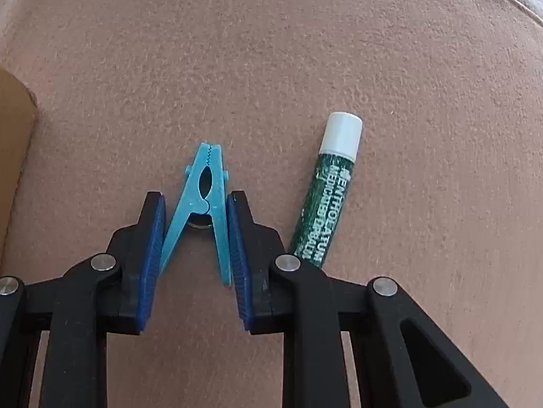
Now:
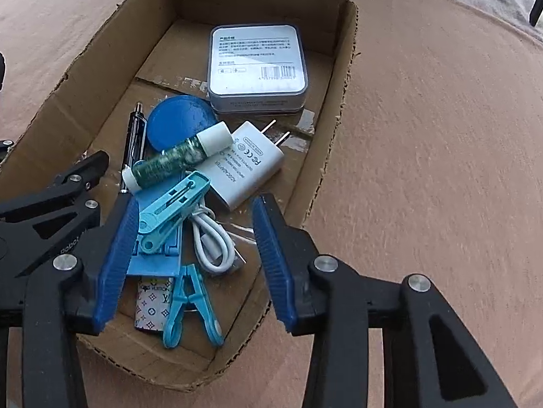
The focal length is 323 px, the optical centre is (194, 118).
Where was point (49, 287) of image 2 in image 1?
on the gripper
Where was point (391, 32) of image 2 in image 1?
[160, 18]
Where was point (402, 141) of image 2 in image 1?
hidden
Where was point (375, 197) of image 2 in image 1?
hidden
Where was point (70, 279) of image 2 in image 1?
on the gripper
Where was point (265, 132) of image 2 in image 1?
out of view
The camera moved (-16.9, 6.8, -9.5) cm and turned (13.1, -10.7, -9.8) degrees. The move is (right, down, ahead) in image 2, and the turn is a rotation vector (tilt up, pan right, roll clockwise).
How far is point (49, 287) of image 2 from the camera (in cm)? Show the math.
Same point in image 1: it moves with the camera, so can't triangulate
Estimated depth ≈ 6.7 cm
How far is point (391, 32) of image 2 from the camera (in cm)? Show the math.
Same point in image 1: (160, 18)
Lens distortion: too large to triangulate
Estimated depth ≈ 25.7 cm
